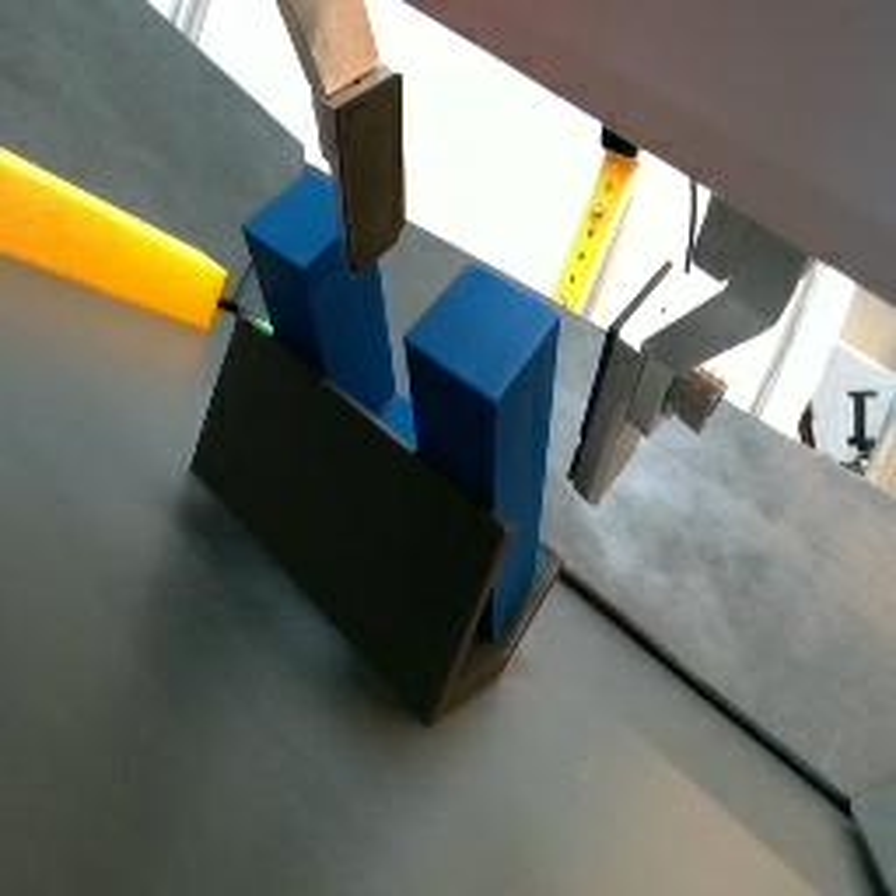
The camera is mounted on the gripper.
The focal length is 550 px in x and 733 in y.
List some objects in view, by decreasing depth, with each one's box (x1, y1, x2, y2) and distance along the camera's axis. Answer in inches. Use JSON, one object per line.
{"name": "yellow metal bar", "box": [553, 150, 637, 312], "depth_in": 21.7}
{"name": "yellow metal bar", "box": [0, 147, 228, 329], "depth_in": 12.0}
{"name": "blue rectangular block", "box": [245, 168, 396, 413], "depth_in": 7.1}
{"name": "black angled holder", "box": [192, 322, 560, 721], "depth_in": 6.5}
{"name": "blue rectangular block", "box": [406, 266, 560, 637], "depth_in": 5.4}

